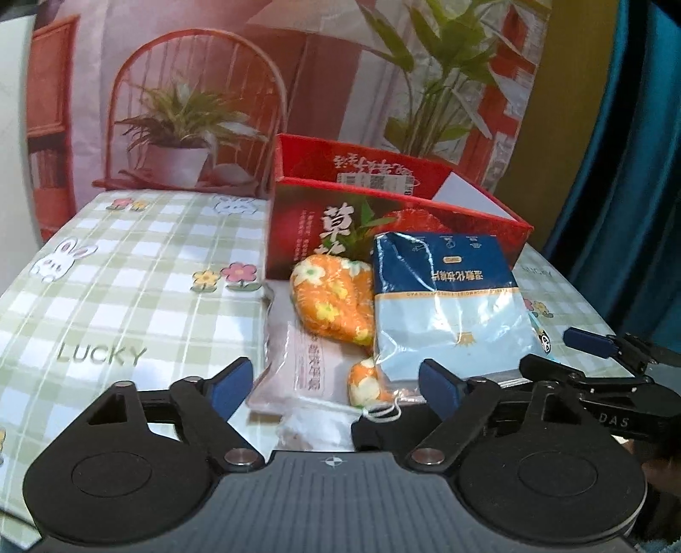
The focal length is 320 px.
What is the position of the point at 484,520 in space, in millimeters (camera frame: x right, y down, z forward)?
(26, 41, 40)

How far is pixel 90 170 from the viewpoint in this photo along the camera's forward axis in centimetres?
52.5

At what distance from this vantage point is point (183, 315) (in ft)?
0.886

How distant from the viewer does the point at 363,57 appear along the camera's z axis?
0.473 metres

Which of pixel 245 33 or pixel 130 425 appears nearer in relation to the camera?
pixel 130 425

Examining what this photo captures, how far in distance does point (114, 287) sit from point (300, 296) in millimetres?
207

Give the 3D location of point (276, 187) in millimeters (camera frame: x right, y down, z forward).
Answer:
(-50, -84, 257)

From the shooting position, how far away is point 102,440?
0.173 feet

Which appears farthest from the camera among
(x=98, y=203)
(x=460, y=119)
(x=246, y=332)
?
(x=460, y=119)

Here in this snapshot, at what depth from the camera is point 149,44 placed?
390 mm

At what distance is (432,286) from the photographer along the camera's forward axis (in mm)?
253

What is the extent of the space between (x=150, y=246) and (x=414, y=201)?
0.309m

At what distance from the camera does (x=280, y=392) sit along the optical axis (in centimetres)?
19.8

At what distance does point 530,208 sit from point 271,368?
78.4 cm

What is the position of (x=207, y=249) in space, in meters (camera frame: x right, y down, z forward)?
(-0.156, -0.046, 0.366)

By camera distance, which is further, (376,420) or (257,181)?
(257,181)

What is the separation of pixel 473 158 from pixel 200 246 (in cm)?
58.0

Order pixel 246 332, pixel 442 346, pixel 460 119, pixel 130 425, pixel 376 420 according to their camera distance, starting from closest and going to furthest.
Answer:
1. pixel 130 425
2. pixel 376 420
3. pixel 442 346
4. pixel 246 332
5. pixel 460 119

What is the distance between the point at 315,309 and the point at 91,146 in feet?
2.185

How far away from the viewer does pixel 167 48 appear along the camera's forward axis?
40.5 cm

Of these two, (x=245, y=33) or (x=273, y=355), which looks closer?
(x=273, y=355)

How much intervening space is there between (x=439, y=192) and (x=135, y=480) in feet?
1.785

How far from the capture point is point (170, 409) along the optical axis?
0.081 metres
